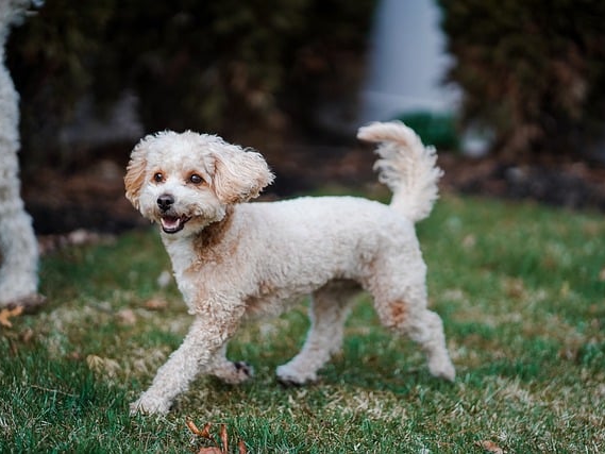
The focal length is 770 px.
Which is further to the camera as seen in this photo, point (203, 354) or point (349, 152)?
point (349, 152)

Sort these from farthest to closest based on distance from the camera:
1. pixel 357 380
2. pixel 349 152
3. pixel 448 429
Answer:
pixel 349 152
pixel 357 380
pixel 448 429

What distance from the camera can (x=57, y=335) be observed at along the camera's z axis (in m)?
4.04

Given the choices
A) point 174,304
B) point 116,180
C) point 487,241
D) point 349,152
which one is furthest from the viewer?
point 349,152

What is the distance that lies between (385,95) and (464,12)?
3.27 meters

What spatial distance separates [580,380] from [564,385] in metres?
0.13

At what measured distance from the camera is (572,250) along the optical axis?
6248 millimetres

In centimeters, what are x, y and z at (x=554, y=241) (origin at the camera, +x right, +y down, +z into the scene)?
(212, 13, 647)

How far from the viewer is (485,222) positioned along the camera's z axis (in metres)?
7.06

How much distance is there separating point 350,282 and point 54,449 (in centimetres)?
171

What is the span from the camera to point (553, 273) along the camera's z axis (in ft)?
19.3

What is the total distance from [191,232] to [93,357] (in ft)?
3.18

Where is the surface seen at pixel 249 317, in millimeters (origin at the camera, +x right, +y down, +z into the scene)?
(-244, 415, 3527)

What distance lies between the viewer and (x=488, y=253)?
625 centimetres

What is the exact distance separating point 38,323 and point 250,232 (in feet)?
5.02

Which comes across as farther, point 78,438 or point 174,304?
point 174,304

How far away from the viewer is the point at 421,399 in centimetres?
364

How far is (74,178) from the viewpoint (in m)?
7.91

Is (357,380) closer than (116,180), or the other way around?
(357,380)

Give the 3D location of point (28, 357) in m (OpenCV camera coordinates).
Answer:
(-1.26, 0.60, 3.54)

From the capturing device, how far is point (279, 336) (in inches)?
180

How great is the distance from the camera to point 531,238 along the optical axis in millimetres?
6529

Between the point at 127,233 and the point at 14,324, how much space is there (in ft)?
8.01
